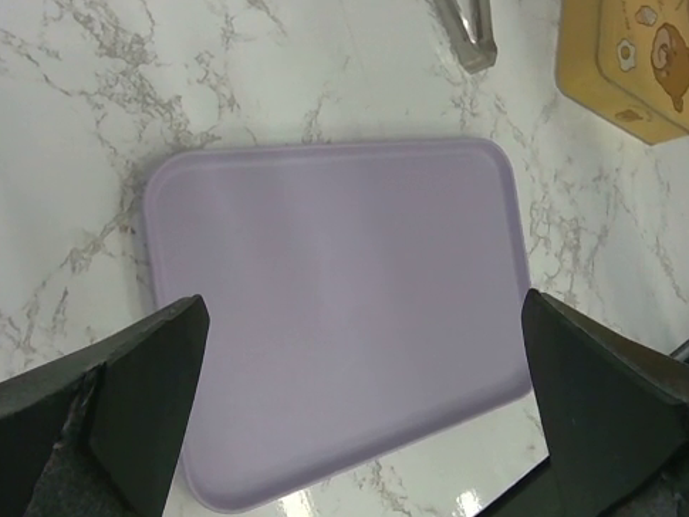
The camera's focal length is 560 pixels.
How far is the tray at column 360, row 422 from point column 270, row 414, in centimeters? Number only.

6.9

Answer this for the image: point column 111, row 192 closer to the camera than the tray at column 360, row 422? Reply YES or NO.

YES

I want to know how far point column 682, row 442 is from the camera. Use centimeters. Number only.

7.3

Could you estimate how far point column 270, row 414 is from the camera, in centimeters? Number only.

36.4

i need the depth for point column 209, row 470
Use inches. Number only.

13.5

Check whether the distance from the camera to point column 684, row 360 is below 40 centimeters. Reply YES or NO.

NO

